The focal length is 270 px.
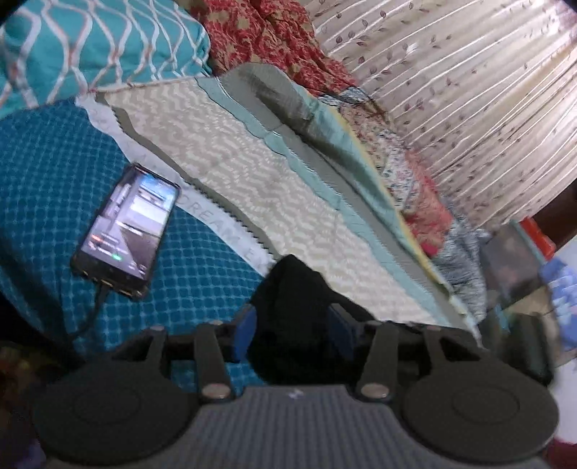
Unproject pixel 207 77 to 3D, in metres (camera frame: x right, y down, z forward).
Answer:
(-0.214, -0.409, 0.526)

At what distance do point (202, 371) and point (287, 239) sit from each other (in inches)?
13.37

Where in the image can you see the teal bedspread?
(54, 180)

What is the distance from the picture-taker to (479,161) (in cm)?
127.1

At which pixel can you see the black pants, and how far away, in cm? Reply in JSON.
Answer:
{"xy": [288, 277], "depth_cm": 33.1}

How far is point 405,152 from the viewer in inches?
38.98

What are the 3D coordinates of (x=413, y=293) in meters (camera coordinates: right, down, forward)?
(0.328, 0.125, 0.698)

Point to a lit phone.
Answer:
[126,227]

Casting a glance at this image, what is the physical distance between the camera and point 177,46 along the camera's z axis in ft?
1.31

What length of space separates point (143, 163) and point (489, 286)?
1.60 metres

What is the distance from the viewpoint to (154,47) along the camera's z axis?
0.34m

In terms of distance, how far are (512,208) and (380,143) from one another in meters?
1.26

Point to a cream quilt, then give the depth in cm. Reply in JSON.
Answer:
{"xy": [271, 201], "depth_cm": 43.6}

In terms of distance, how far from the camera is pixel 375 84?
1.14 m

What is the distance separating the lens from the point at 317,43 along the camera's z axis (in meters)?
0.87

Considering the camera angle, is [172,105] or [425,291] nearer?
[172,105]

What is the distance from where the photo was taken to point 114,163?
23.7 centimetres

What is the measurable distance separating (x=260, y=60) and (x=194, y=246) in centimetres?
65.1

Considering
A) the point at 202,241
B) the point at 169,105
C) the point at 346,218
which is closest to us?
the point at 202,241

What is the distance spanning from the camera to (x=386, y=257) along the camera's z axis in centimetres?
69.5

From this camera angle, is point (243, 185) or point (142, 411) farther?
point (243, 185)
